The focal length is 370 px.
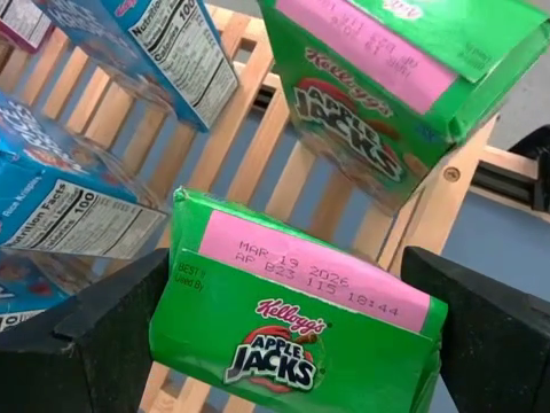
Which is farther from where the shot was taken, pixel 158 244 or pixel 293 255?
pixel 158 244

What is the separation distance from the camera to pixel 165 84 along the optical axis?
17.8 cm

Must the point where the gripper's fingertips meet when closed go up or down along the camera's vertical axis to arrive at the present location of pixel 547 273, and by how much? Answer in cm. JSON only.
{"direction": "down", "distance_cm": 4.2}

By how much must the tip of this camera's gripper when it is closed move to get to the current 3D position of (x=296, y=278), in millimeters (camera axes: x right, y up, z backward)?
(-2, 2, 25)

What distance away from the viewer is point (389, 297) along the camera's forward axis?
3.32 inches

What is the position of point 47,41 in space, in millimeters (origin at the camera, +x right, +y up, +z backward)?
(-175, 127, -276)

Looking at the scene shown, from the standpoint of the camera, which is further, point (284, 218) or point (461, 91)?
point (284, 218)

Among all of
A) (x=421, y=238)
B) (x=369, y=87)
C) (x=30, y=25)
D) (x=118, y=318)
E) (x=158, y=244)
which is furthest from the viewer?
(x=30, y=25)

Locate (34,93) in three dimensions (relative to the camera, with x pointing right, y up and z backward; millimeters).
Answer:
(-180, 85, -270)

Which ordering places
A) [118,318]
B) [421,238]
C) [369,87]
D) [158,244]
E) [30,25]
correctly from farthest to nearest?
[30,25], [158,244], [421,238], [369,87], [118,318]

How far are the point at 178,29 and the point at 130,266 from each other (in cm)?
11.8

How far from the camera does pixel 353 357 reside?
0.274ft

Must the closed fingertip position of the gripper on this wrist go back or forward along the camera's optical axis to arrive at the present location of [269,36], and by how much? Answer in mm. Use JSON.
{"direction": "forward", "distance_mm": 20}

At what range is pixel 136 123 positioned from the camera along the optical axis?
252 mm

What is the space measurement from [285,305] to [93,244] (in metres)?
0.135

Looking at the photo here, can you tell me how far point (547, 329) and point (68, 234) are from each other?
167mm

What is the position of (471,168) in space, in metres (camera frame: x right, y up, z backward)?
(0.108, 0.021, -0.208)

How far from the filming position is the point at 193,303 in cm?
8.4

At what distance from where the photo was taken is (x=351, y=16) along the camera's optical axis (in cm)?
10.0

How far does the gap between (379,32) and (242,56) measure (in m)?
0.174

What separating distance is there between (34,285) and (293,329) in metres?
0.154

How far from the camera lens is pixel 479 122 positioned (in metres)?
0.098

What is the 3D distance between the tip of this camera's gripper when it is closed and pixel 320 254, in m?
0.025

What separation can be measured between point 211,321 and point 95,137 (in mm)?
217

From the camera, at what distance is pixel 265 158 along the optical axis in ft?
0.750

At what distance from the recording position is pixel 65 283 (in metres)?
0.196
